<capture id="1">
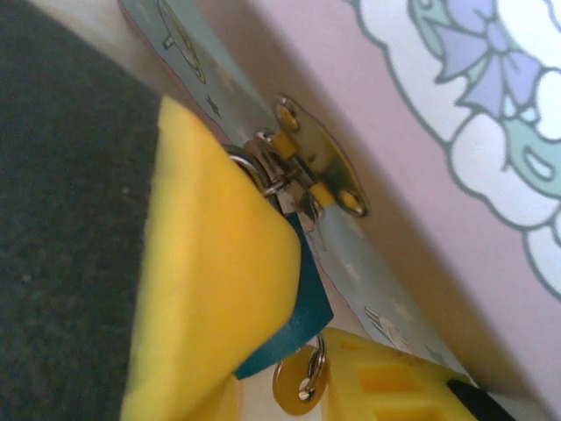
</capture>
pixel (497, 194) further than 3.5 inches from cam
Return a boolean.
False
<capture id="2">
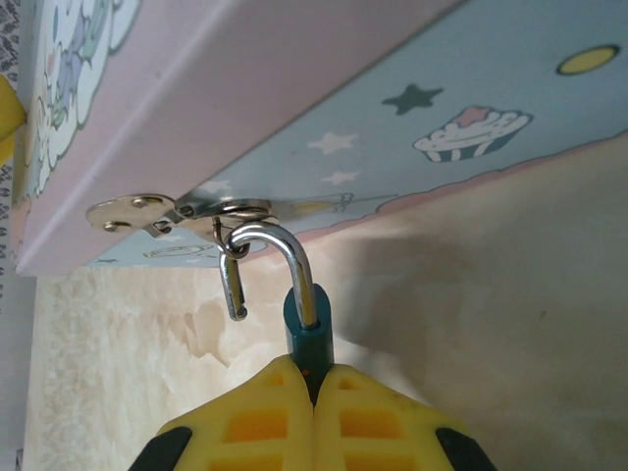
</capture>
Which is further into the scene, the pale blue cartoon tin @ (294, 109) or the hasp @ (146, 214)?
Farther: the hasp
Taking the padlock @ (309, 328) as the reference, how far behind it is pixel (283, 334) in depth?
It's 2 inches farther away.
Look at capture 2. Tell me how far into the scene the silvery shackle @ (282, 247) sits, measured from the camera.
Around 3 inches.
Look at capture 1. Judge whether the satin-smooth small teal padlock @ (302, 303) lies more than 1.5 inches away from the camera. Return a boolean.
True
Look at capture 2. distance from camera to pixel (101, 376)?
12 inches or so.
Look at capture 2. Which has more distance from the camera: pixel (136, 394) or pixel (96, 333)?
Pixel (96, 333) is the more distant one.
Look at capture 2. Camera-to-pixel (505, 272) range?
3 inches from the camera.
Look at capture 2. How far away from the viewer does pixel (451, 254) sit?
The camera is 4 inches from pixel (451, 254).
